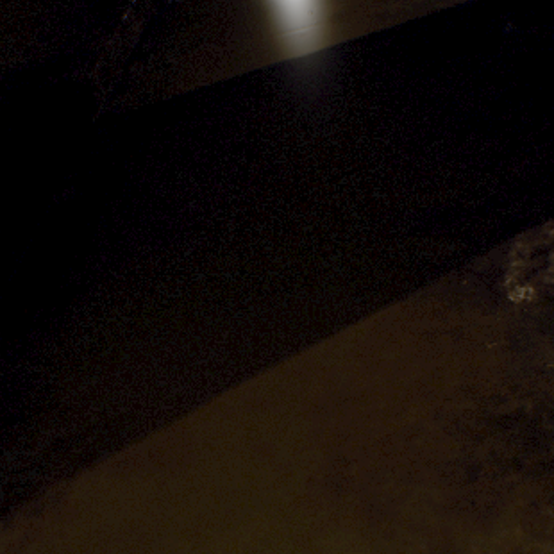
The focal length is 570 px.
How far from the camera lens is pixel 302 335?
3.99ft

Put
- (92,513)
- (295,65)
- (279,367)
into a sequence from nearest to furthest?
(92,513) < (279,367) < (295,65)

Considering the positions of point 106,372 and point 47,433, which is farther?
point 106,372

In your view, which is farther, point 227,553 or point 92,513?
point 92,513

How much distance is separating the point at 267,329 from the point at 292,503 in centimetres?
42

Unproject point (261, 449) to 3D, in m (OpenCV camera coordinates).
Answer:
(-0.03, 0.32, 1.03)

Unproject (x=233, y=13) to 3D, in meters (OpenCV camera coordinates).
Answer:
(-0.21, -1.20, 2.84)

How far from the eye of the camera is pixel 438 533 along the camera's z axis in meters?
0.85

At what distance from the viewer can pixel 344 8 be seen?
2.53 metres

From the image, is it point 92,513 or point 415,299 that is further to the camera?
point 415,299

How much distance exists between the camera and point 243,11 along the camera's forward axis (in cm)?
282

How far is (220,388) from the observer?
3.80ft

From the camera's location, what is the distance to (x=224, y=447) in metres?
1.05

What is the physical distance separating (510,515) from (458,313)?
0.43 metres

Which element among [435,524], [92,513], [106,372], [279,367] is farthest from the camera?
[106,372]

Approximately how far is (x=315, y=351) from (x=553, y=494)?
50 cm

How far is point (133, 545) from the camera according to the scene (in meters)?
0.94

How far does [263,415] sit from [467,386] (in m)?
0.38

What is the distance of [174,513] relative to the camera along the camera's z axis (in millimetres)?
965

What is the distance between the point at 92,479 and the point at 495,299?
0.88m

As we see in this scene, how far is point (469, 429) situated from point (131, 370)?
0.72 metres

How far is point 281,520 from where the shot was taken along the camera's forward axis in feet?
3.00

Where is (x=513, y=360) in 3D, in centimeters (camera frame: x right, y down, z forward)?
(43, 16, 105)
